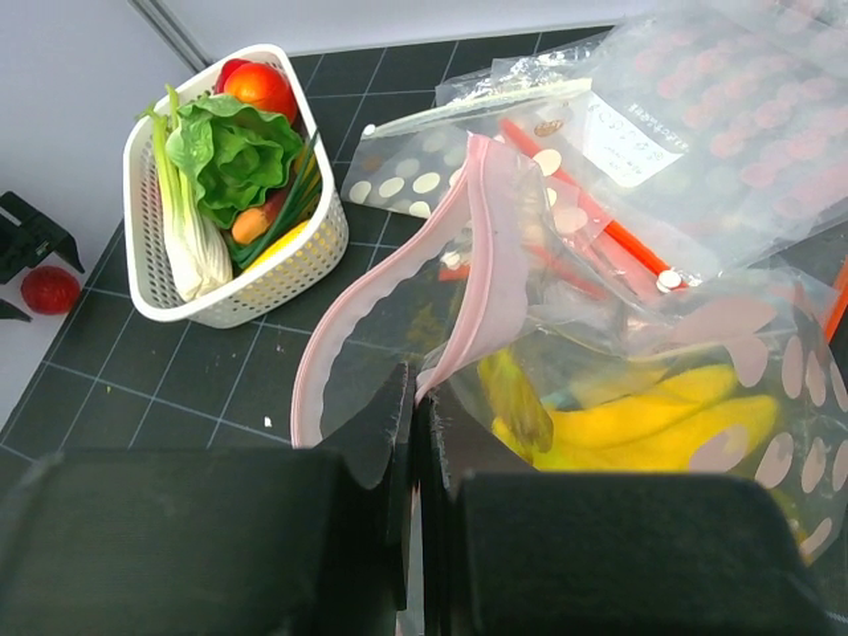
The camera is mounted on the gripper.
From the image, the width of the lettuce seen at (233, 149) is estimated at 10.2 centimetres.
